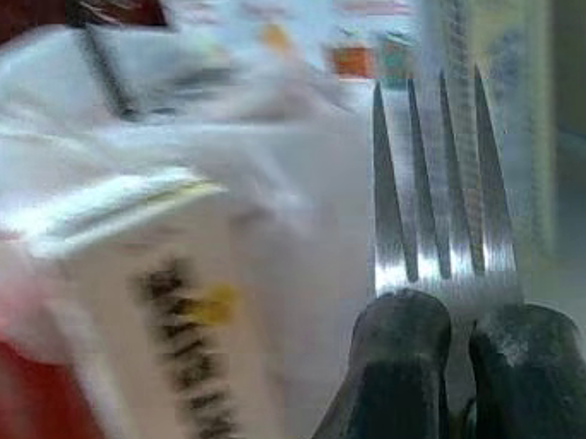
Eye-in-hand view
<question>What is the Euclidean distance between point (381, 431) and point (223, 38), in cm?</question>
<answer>About 22.9 centimeters.</answer>
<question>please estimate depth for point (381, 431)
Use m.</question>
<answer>0.065 meters or so.</answer>
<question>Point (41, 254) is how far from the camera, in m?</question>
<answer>Approximately 0.177 meters.</answer>
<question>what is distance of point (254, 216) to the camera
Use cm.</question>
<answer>About 19.6 centimeters.</answer>
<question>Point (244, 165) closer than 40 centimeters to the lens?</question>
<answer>yep</answer>
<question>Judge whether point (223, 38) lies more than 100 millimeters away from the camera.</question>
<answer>yep</answer>
